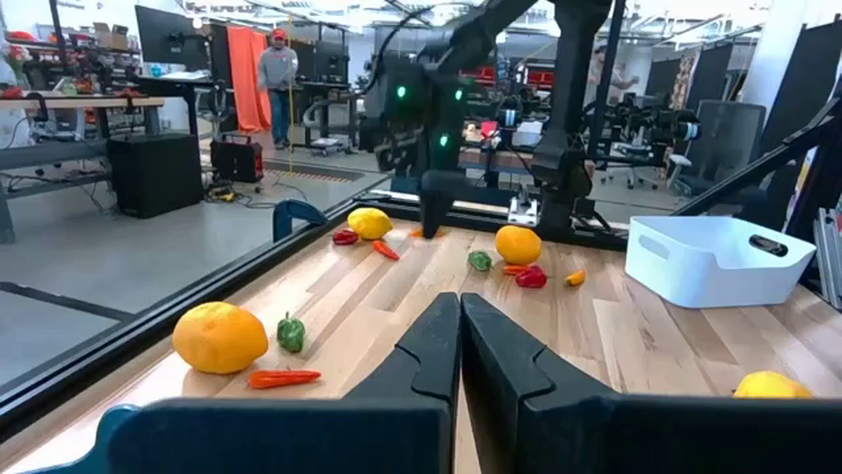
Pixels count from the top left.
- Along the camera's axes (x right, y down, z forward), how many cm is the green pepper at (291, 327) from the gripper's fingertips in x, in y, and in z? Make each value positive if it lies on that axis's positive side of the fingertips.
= (-13.3, 6.2, 28.8)
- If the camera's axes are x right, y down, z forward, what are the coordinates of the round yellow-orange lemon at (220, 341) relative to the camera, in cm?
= (-16.3, 8.1, 33.9)
